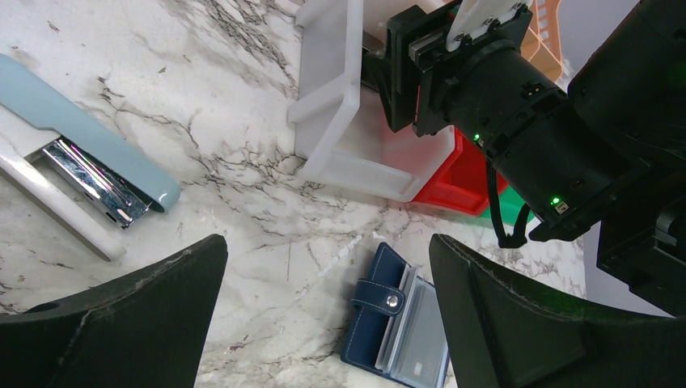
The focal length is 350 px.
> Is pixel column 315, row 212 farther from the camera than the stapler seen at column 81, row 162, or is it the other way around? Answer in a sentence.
Of pixel column 315, row 212 and the stapler seen at column 81, row 162, the one farther from the camera is pixel column 315, row 212.
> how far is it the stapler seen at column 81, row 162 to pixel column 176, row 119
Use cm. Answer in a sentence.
The real-world distance between the stapler seen at column 81, row 162 and pixel column 176, row 119 is approximately 6.9 centimetres.
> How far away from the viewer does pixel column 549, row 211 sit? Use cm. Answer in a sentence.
The range from the camera to pixel column 549, row 211 is 18.7 centimetres.
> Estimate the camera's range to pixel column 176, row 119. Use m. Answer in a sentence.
Pixel column 176, row 119 sits 0.228 metres from the camera.
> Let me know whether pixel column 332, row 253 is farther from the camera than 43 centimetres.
no
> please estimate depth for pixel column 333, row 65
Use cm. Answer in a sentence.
Looking through the camera, pixel column 333, row 65 is about 24.6 centimetres away.
